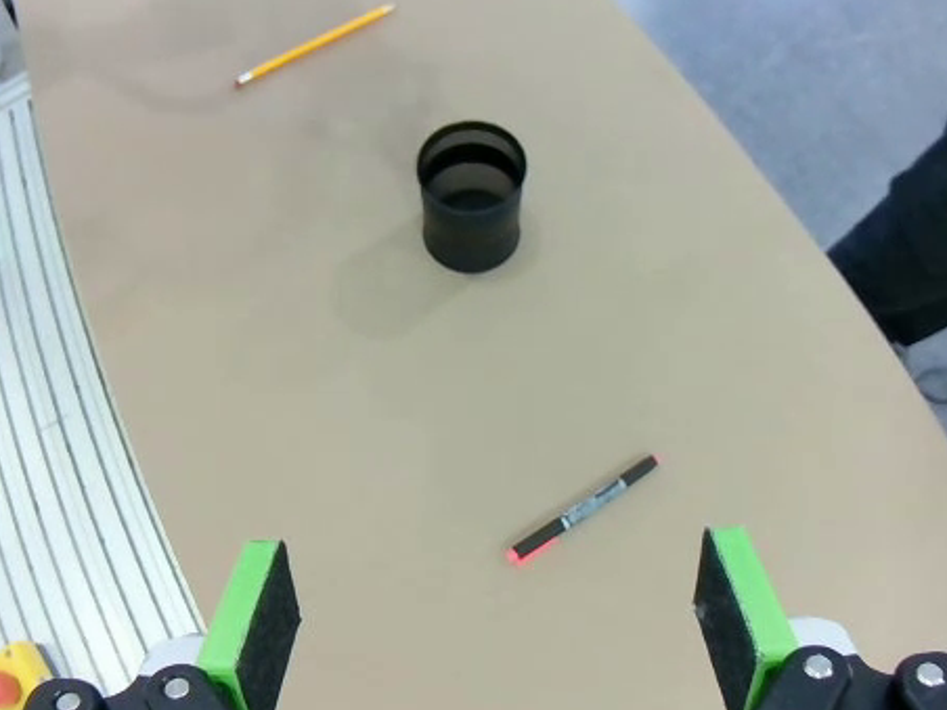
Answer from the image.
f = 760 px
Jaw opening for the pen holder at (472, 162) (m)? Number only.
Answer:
0.072
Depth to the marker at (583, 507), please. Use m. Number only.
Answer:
0.547
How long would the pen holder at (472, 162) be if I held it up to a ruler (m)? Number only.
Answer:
0.122
